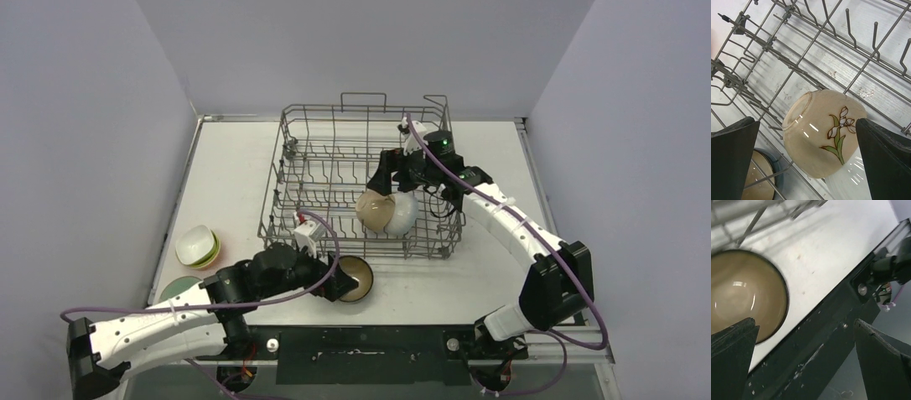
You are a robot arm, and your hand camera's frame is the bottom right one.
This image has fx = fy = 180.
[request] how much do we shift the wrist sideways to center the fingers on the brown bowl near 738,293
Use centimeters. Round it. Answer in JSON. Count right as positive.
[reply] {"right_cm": -10}
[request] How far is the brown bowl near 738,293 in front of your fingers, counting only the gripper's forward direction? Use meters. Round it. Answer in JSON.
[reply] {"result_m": 0.10}
